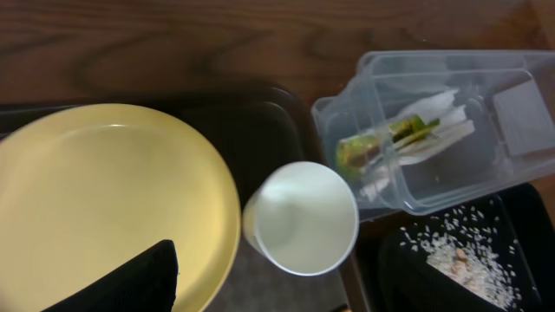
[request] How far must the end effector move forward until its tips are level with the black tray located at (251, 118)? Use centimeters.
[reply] 20.3 cm
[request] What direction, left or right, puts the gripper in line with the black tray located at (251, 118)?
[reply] left
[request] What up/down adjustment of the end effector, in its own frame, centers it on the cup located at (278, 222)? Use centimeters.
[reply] 9.9 cm down
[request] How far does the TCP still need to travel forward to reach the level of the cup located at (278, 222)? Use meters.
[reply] 0.139 m
